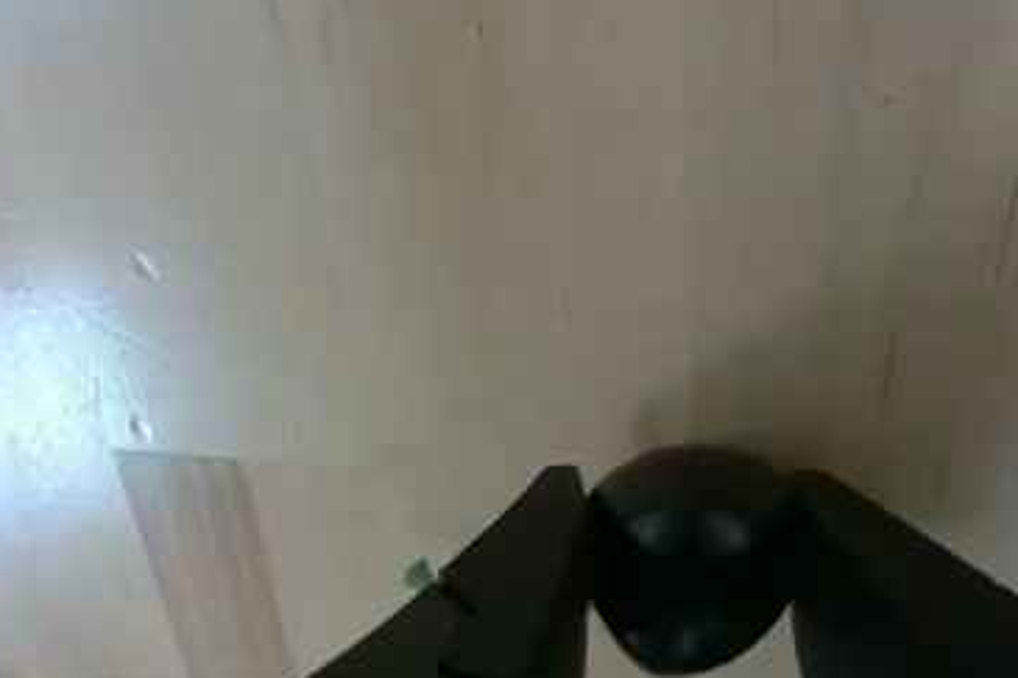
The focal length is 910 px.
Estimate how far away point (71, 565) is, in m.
0.15
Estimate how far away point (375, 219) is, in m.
0.11
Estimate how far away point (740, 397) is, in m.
0.11
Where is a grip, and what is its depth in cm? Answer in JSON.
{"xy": [684, 559], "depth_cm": 9.6}
